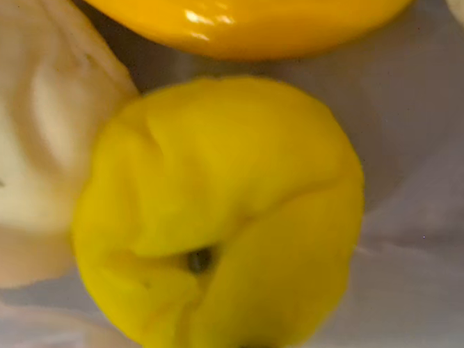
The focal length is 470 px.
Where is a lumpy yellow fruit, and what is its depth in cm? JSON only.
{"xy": [216, 228], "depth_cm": 10.2}
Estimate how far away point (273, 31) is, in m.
0.12
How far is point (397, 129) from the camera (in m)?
0.14
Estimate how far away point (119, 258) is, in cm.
10.5
